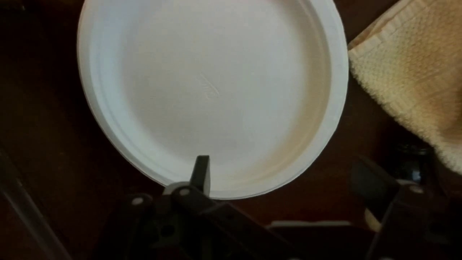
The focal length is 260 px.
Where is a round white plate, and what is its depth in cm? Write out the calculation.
Pixel: (223, 90)
Edge pixels: (86, 100), (345, 100)
Size in pixels = 345 − 86 = 259 px
Real size ≈ 25.5 cm
Distance from the camera = focal length × real size / size in pixels = 260 × 25.5 / 259 = 25.6 cm
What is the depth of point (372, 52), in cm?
22.1
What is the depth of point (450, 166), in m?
0.235
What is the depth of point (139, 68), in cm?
27.0
